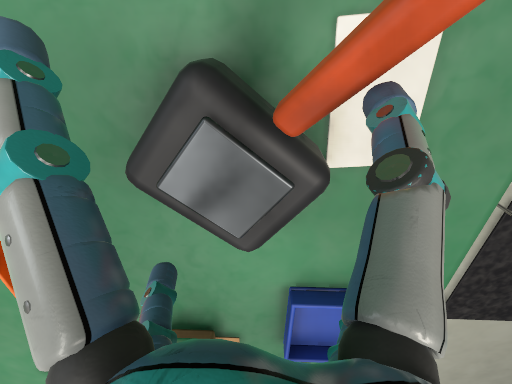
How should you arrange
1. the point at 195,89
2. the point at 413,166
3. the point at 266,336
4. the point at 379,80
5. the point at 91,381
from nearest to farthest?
1. the point at 91,381
2. the point at 413,166
3. the point at 195,89
4. the point at 379,80
5. the point at 266,336

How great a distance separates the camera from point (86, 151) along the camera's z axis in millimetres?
219

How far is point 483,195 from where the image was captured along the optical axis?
0.749 ft

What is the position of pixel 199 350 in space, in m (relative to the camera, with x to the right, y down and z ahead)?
(-0.007, 0.021, 0.032)

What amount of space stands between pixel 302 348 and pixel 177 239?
0.25 meters

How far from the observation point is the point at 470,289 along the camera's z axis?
1522mm

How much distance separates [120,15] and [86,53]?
3.9 centimetres

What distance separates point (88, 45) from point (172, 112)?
100 mm

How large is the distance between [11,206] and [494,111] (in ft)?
0.91

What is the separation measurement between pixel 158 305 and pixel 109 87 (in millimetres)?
166

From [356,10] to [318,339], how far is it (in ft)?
1.26

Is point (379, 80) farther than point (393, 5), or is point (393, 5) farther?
point (379, 80)

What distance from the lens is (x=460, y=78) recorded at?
179 mm

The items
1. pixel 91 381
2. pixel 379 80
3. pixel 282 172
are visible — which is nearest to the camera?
pixel 91 381

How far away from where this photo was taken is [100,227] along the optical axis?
0.05 meters

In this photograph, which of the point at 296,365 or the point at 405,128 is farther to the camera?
the point at 405,128

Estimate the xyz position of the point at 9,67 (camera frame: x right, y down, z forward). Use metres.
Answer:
(-0.058, -0.029, 0.058)

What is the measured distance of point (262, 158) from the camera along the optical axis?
152mm

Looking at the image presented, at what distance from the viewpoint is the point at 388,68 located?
0.09 metres

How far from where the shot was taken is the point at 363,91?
18.2 cm

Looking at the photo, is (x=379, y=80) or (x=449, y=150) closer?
(x=379, y=80)

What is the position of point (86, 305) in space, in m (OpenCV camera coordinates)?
(-0.028, 0.019, 0.040)

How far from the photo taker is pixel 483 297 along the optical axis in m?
1.56
